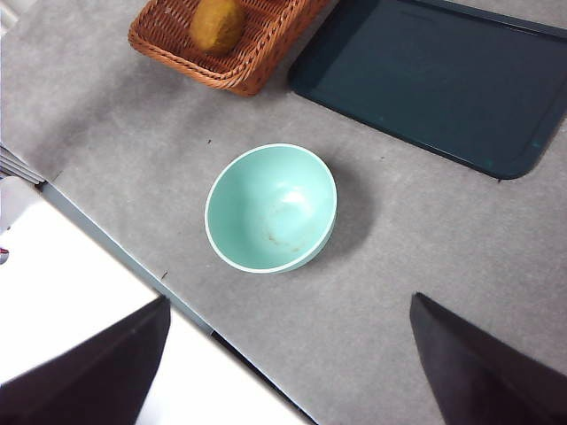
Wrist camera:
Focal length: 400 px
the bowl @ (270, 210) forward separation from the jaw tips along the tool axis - 0.27 metres
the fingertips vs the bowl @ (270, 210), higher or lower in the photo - lower
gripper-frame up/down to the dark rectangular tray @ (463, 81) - 0.05 metres up
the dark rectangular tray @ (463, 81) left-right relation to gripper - right
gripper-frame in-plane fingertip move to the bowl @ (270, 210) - 0.02 metres left; 0.07 metres down
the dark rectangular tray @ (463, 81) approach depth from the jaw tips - 0.30 metres
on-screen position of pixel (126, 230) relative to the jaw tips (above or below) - above
